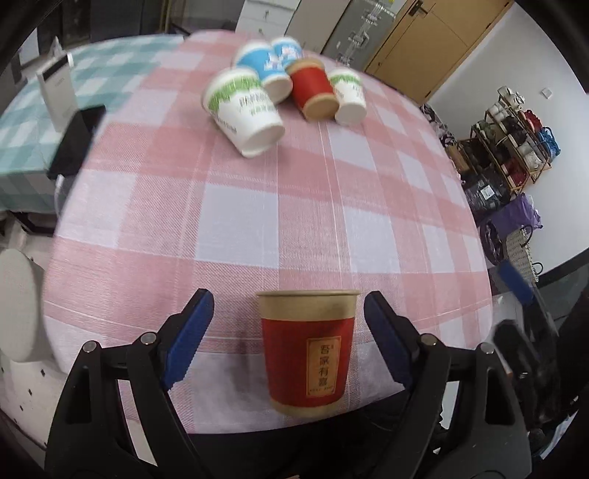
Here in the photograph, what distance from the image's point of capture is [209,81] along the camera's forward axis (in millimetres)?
289

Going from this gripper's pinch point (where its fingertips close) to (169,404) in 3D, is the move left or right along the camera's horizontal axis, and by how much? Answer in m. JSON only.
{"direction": "left", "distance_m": 0.035}

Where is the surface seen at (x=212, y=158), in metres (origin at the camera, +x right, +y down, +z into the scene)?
(-0.085, -0.083, 0.235)

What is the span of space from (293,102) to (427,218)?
300 mm

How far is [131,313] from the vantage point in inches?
5.84

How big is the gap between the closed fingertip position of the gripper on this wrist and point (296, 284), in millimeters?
84

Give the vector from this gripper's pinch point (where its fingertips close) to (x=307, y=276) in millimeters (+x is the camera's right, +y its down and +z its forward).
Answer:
(18, 7, 90)

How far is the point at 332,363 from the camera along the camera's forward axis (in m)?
0.120

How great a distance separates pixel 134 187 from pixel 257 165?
14.0 centimetres

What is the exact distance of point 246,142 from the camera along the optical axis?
218 mm

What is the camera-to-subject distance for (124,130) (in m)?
0.206

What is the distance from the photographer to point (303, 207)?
0.251m

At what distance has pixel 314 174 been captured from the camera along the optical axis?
0.911 ft

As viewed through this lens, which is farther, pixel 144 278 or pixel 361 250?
pixel 361 250

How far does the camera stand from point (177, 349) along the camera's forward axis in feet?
0.238

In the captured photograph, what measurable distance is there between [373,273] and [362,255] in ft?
0.080

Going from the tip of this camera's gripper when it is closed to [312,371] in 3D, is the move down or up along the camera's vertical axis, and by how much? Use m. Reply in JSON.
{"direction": "down", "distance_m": 0.048}

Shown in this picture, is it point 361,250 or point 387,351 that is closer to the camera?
point 387,351

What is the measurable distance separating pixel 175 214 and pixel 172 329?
144mm

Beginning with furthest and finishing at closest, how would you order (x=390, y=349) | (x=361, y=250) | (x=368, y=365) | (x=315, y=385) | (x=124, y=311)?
1. (x=361, y=250)
2. (x=368, y=365)
3. (x=124, y=311)
4. (x=315, y=385)
5. (x=390, y=349)

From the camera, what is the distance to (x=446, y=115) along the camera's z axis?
191.4 cm

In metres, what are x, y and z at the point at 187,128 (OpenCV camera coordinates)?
(-0.125, -0.130, 0.239)

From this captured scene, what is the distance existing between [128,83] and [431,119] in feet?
8.721

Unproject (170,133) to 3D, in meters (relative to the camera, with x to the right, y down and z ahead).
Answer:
(-0.143, -0.121, 0.228)

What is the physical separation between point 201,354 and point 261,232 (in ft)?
0.416

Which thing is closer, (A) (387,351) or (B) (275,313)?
(A) (387,351)

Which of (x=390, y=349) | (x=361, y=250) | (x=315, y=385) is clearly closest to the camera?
(x=390, y=349)
